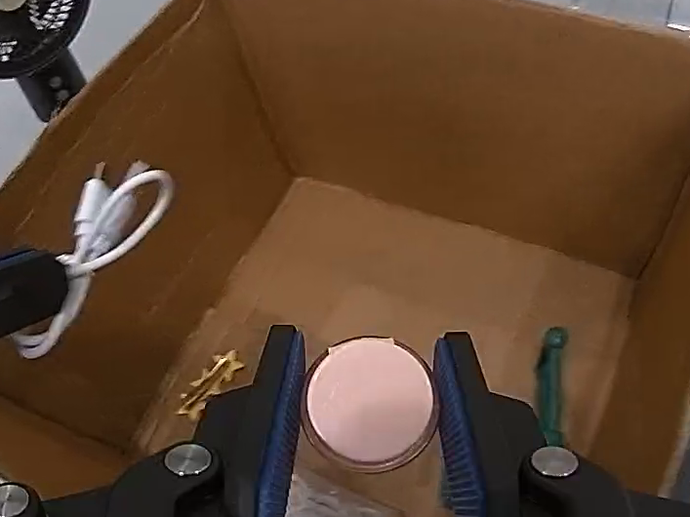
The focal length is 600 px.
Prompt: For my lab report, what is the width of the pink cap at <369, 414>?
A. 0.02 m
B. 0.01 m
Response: A. 0.02 m

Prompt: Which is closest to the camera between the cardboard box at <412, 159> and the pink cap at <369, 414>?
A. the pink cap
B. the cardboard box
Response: A. the pink cap

